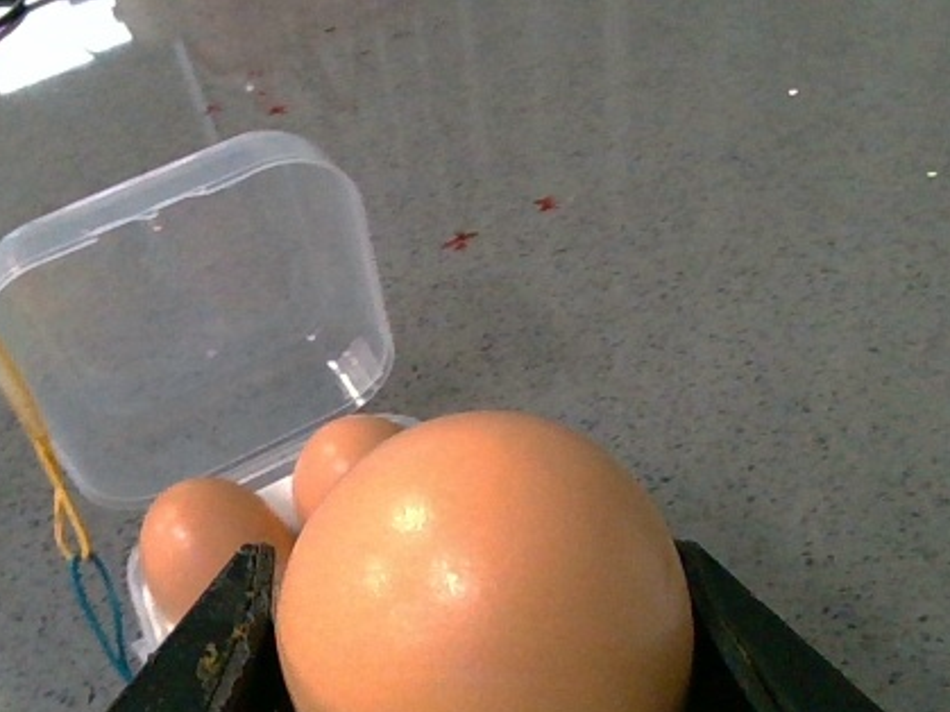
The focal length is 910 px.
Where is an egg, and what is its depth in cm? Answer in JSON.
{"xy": [481, 622], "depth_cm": 7.4}
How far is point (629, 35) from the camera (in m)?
0.541
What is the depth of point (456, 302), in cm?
38.2
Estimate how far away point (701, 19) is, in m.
0.535
